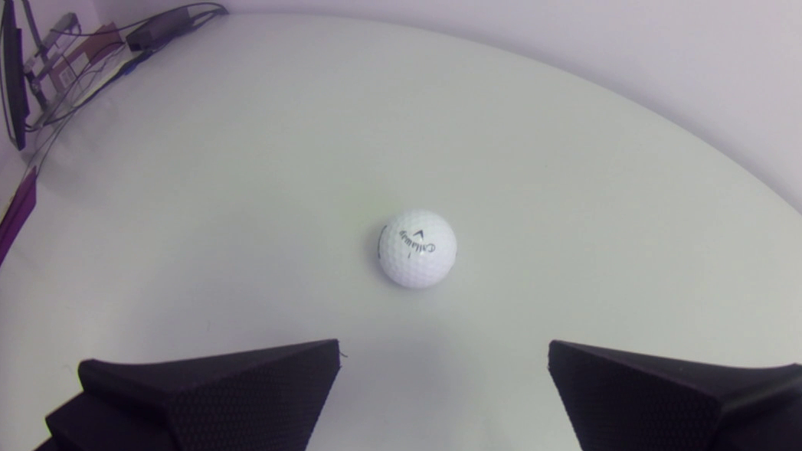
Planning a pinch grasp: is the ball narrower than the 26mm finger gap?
Nope
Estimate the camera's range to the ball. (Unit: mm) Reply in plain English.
I'd say 173mm.
